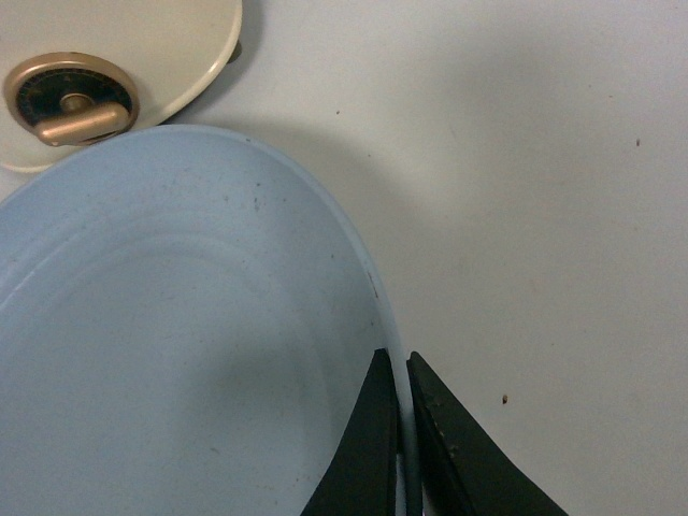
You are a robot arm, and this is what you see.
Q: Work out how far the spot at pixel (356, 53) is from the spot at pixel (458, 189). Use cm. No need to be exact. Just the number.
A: 8
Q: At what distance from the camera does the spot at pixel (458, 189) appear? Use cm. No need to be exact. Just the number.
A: 16
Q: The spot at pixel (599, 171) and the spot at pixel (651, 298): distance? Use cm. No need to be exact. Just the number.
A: 5
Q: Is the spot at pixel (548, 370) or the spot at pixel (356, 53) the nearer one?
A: spot at pixel (548, 370)
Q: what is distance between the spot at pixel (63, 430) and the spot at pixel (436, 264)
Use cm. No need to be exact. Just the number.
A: 14
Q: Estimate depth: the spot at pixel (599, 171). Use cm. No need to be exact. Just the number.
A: 15
